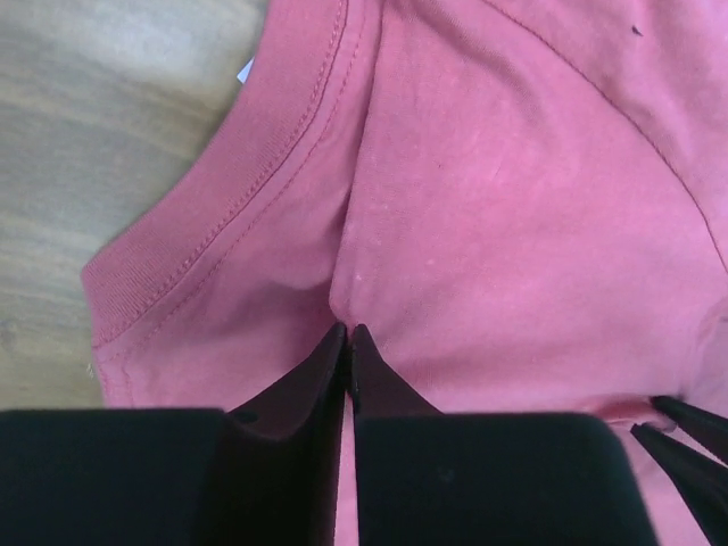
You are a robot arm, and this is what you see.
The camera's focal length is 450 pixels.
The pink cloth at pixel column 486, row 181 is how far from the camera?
0.162 m
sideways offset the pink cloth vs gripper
0.050 m right
